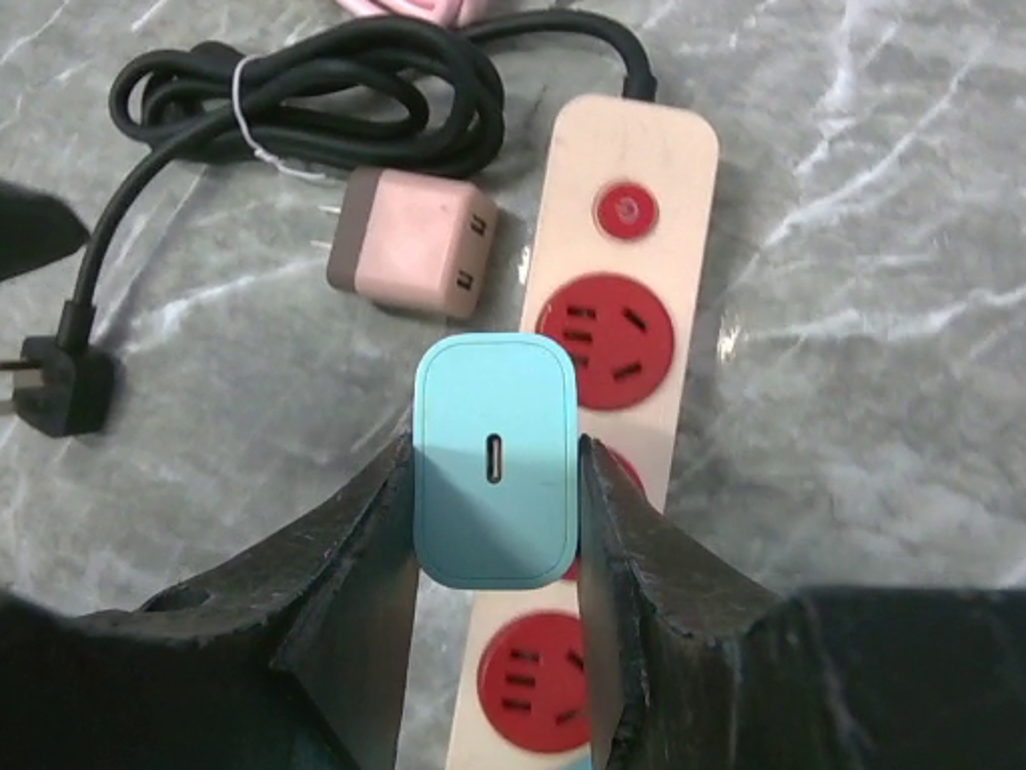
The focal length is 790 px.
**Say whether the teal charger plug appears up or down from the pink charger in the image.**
down

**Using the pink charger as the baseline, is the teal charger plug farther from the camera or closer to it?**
closer

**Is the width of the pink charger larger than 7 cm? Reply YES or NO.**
NO.

